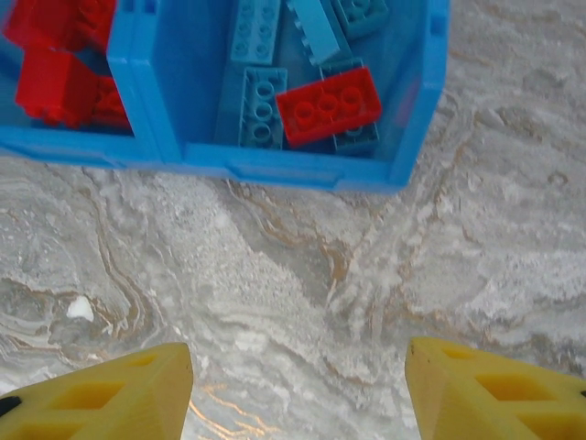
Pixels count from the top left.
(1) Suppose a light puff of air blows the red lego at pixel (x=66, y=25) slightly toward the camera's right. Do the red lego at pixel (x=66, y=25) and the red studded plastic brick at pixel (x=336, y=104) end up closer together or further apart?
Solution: closer together
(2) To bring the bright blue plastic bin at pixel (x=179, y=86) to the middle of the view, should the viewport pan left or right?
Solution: left
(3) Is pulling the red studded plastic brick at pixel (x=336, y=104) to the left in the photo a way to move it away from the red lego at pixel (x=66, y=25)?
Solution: no
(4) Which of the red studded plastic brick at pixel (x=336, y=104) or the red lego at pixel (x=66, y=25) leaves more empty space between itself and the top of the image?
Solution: the red studded plastic brick
